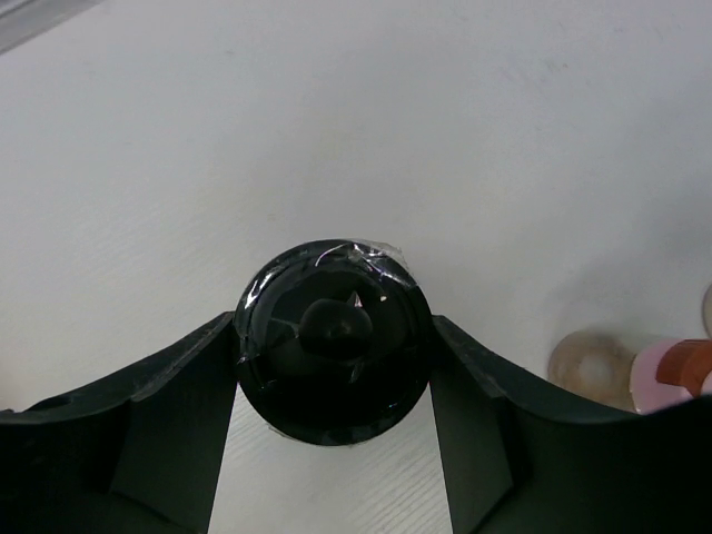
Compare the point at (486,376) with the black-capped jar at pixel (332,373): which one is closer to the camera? the point at (486,376)
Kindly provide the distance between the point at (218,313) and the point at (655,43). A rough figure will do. roughly 37 centimeters
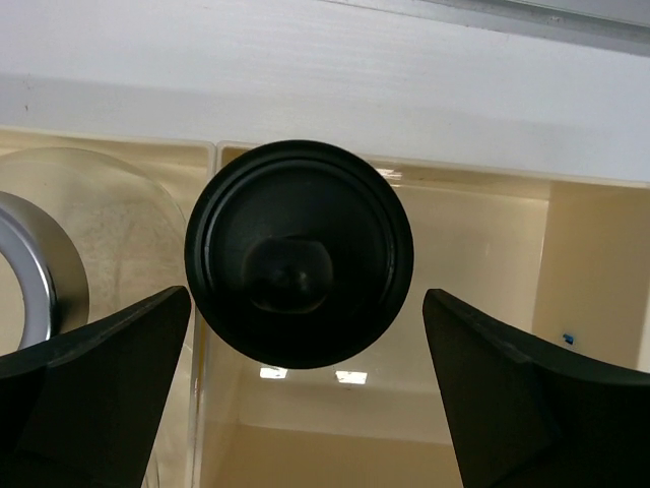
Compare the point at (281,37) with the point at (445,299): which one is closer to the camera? the point at (445,299)
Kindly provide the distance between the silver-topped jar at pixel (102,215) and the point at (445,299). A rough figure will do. roughly 18 centimeters
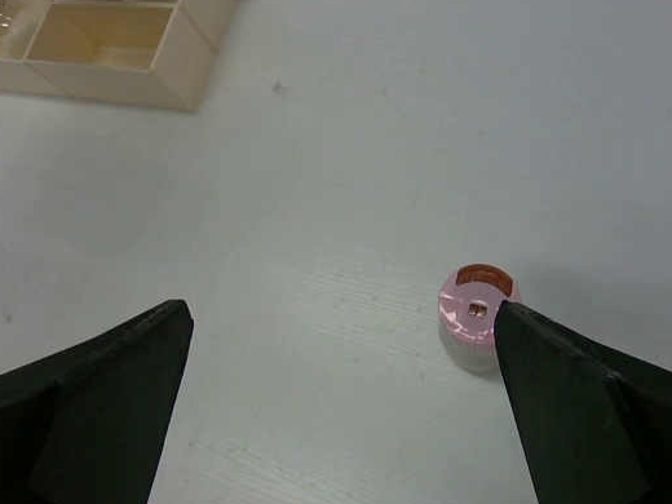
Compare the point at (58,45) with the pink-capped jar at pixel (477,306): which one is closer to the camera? the pink-capped jar at pixel (477,306)
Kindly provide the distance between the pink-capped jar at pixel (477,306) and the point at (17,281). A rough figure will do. roughly 47 centimeters
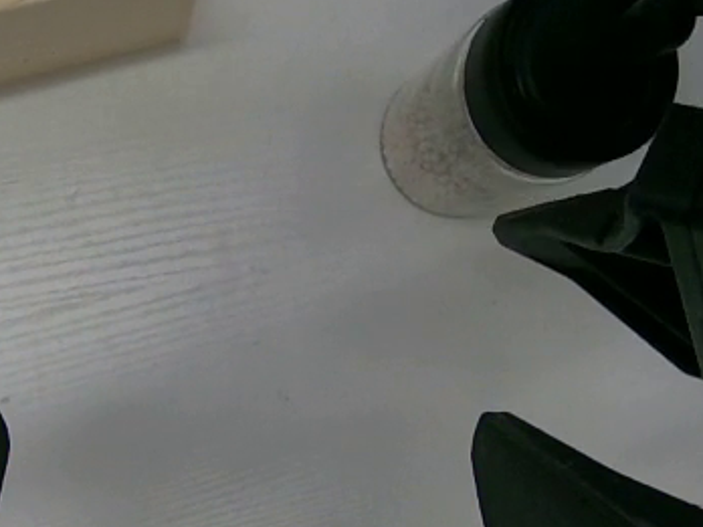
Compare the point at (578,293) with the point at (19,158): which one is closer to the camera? the point at (19,158)
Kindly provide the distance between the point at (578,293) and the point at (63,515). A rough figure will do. roughly 24 centimeters
